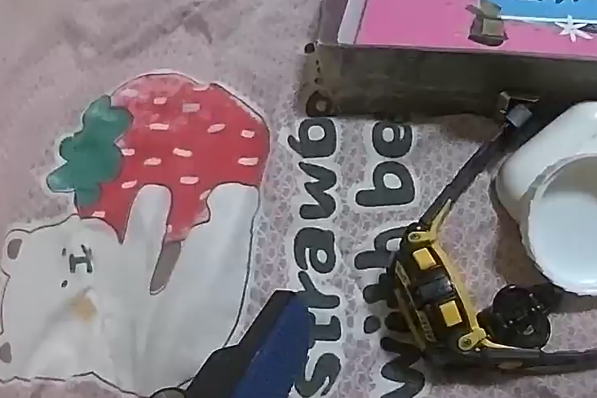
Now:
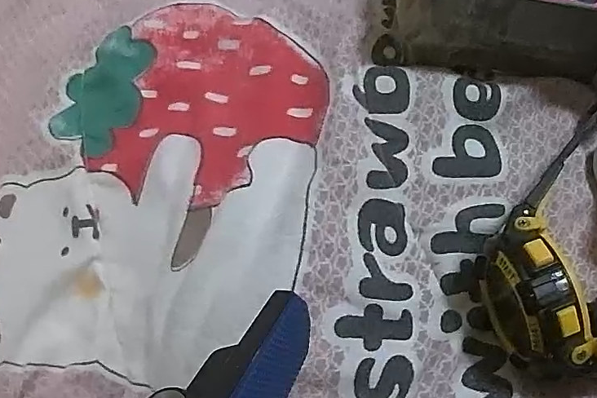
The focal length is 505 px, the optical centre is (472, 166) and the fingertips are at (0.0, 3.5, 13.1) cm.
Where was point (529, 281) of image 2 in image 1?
[416, 282]
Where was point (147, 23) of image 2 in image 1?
[123, 92]
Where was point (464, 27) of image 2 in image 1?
[379, 80]
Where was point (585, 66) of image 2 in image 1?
[488, 102]
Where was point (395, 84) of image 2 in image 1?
[324, 132]
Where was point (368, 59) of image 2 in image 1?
[302, 112]
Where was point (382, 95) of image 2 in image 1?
[314, 142]
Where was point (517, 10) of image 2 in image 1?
[424, 61]
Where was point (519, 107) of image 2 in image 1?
[429, 142]
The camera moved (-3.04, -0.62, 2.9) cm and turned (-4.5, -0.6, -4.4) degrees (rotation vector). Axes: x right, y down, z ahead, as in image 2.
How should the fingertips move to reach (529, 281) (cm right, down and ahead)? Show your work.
Same point in image 1: (416, 282)
Lens distortion: small
With the camera's turn undone = (416, 282) rotated by (4.5, 0.6, 4.4) degrees = (415, 236)
Disparity in x = 415 - 529 = -114 px
Pixels from centre = 415 - 472 = -57 px
Depth = (focal length * move right - pixels from centre * move ahead) / disparity = (505 * (-3.04) - (-57) * 2.9) / (-114) = (-1535.2 - (-165.3)) / (-114) = -1369.9 / (-114) = 12.0 cm
Right of the camera = (x - centre x) * depth / focal length = (529 - 472) * 12.0 / 505 = 1.4 cm
Down from the camera = (y - centre y) * depth / focal length = (281 - 166) * 12.0 / 505 = 2.7 cm
From the fingertips = (right, down, depth) - fingertips = (1.4, 2.7, 12.0) - (0.0, 3.5, 13.1) = (1.4, -0.8, -1.1) cm
Between the fingers? yes
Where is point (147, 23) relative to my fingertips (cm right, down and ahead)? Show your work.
Same point in image 1: (123, 92)
Lens distortion: too large to triangulate
Estimated depth ≈ 17.0 cm
Right of the camera ≈ -13.4 cm
Down from the camera ≈ -5.9 cm
From the fingertips = (right, down, depth) - fingertips = (-13.4, -5.9, 17.0) - (0.0, 3.5, 13.1) = (-13.4, -9.4, 3.9) cm
Between the fingers? no
